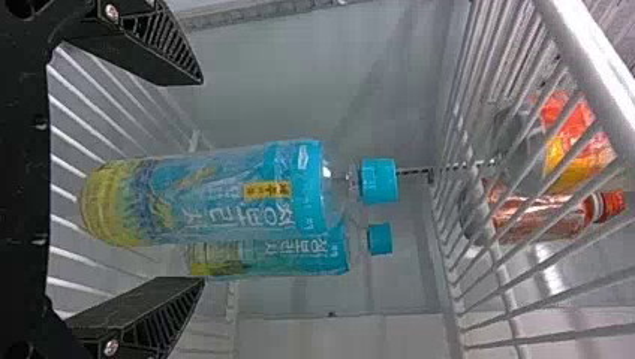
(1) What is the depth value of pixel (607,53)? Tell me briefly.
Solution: 0.118 m or so.
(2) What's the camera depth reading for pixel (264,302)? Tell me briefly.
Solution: 0.450 m.
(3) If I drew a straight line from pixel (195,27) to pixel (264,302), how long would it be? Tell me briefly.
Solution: That's roughly 0.351 m.
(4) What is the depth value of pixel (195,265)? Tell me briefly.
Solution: 0.318 m or so.
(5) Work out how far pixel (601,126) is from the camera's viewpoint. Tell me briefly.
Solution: Around 0.110 m.
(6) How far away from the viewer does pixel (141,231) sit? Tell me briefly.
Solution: I'd estimate 0.212 m.
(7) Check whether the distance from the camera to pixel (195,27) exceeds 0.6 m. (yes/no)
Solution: no
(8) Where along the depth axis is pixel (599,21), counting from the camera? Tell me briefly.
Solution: It's about 0.268 m away.
